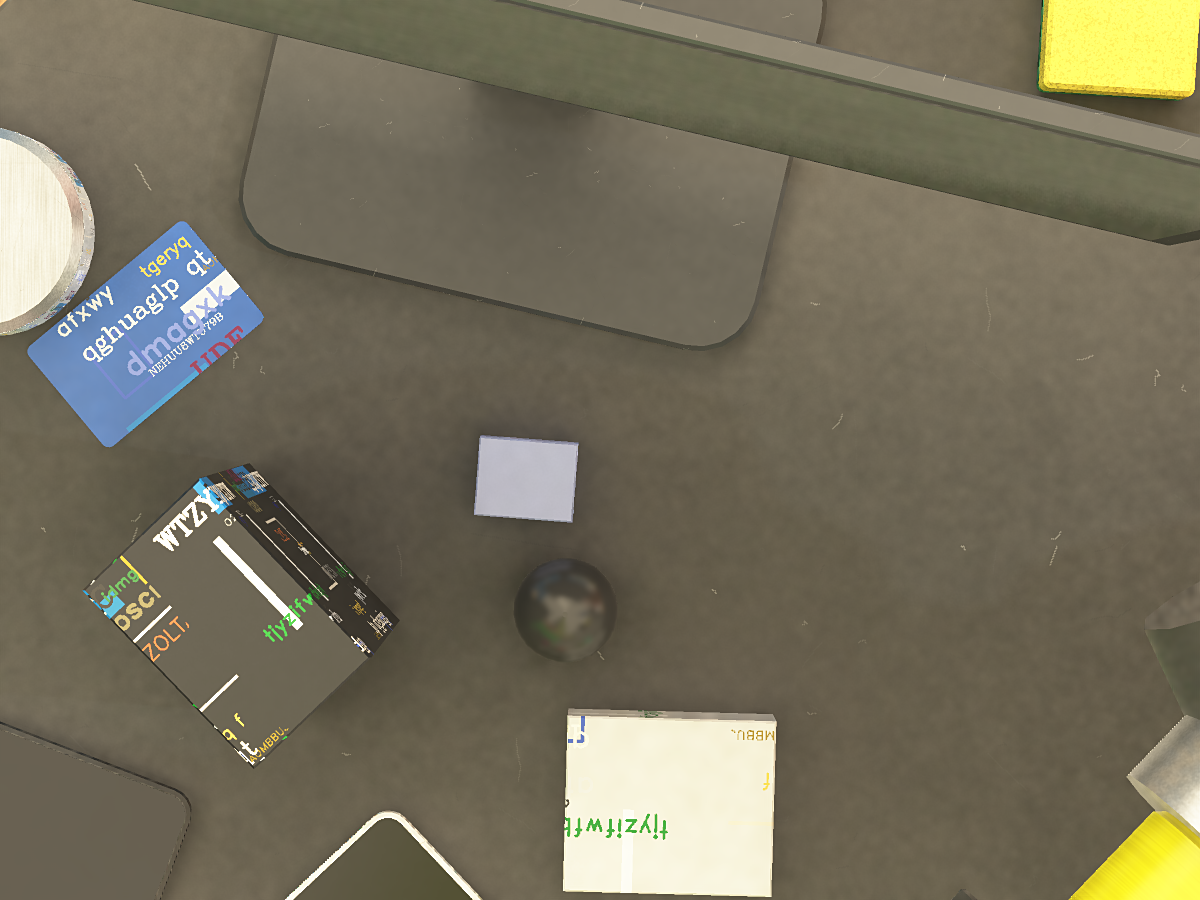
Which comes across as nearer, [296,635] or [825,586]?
[296,635]

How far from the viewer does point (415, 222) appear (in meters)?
1.26

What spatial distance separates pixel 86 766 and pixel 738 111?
1.404ft

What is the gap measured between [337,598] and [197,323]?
0.17 meters

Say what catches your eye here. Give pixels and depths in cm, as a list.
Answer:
- block (526, 478): 125.1 cm
- box (669, 802): 125.0 cm

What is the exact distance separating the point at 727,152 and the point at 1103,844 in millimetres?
328

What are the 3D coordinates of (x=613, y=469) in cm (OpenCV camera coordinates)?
(0.6, 0.8, 127.2)

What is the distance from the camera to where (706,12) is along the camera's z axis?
125.7 centimetres

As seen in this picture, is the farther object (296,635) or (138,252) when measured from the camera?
(138,252)

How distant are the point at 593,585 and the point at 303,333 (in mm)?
162

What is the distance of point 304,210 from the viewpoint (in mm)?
1259

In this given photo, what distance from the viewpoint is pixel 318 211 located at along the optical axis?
1.26 meters

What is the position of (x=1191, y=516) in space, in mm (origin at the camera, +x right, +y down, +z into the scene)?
(246, 28, 1273)

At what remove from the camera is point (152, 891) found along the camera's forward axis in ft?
4.17

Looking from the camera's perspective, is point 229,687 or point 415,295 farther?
point 415,295

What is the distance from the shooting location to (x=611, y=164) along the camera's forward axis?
1.26m

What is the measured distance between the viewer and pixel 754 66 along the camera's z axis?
34.60 inches

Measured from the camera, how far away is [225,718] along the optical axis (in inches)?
43.95
